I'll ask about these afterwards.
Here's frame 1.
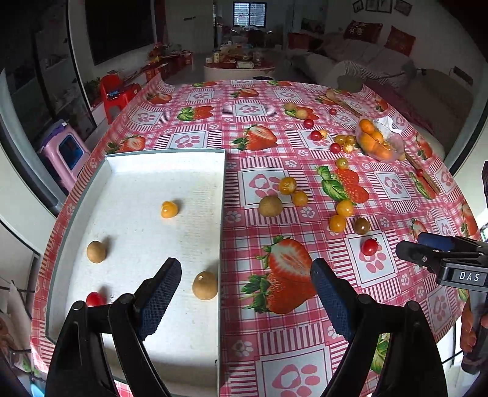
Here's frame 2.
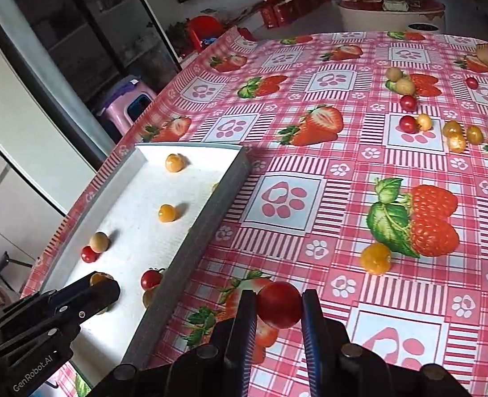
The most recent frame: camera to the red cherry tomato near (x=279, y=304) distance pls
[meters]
Around 0.103 metres
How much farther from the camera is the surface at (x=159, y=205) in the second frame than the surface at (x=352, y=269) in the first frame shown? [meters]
0.145 metres
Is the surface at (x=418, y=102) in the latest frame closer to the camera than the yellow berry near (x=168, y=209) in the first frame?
No
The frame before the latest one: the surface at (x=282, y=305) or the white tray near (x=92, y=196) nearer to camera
The surface at (x=282, y=305)
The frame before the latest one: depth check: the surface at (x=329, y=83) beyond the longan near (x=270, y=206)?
Yes
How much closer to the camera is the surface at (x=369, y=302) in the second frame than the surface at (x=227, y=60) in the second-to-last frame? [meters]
1.224 metres
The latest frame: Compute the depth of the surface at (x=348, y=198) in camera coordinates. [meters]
Around 0.241 metres
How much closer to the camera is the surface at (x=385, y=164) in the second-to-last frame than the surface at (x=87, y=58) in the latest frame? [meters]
1.066 metres
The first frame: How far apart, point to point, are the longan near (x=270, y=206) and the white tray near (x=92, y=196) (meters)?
Around 0.258 metres
